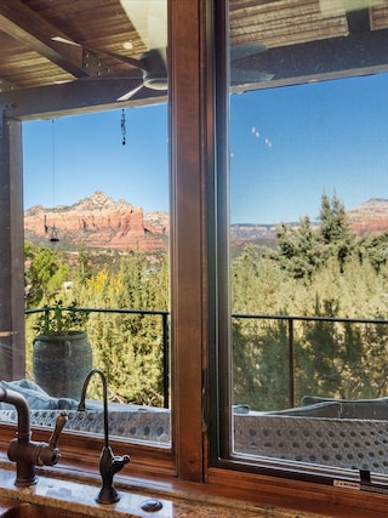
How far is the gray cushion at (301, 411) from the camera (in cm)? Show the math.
Opposite edges: (262, 413), (341, 412)
Real span: about 27.8 cm
Span in the image = sqrt((341 - 262)^2 + (413 - 412)^2) = 79 px
Focal length: about 490 px
Distance = focal length * real span / span in the image = 490 * 27.8 / 79 = 172.4 cm
